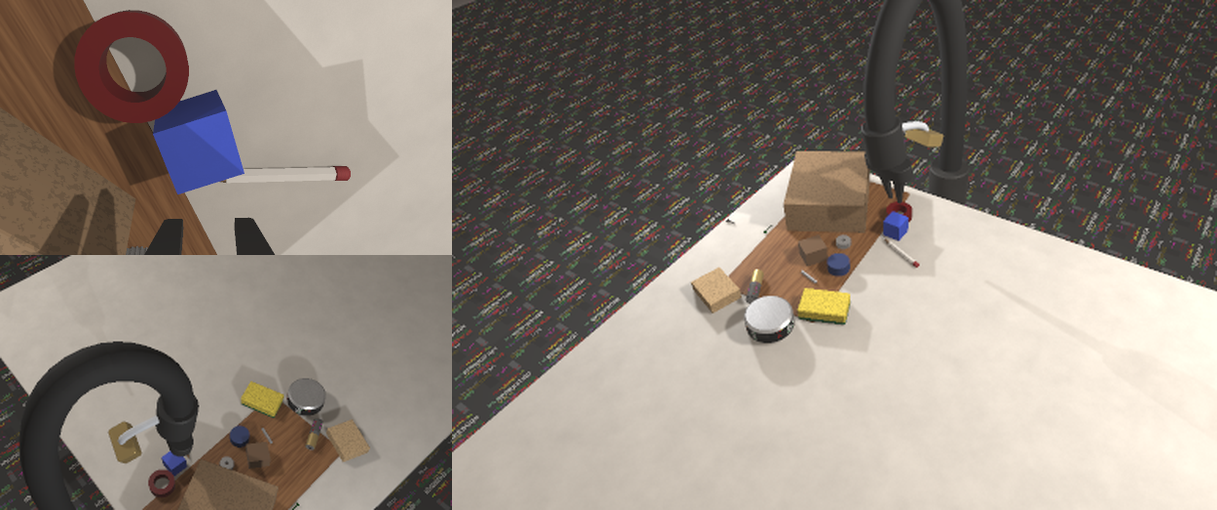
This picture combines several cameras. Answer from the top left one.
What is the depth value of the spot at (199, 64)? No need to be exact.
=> 0.18 m
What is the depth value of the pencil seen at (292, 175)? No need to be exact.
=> 0.20 m
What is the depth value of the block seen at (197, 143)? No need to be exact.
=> 0.15 m
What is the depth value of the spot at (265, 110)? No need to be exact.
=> 0.19 m
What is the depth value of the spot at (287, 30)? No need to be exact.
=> 0.18 m
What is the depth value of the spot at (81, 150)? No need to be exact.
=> 0.18 m
